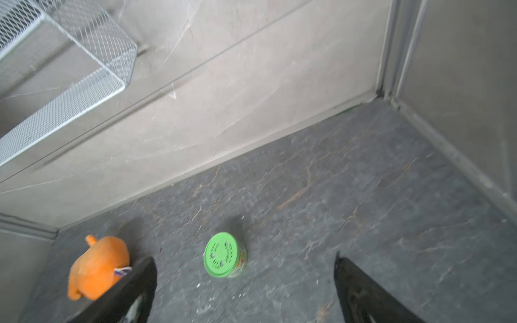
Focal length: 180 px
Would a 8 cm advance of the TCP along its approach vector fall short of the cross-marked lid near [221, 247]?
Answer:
yes
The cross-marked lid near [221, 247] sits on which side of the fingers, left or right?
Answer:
For the cross-marked lid near [221, 247], it's left.
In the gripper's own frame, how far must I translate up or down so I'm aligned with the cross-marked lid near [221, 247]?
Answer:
Move the gripper 19.2 cm down.
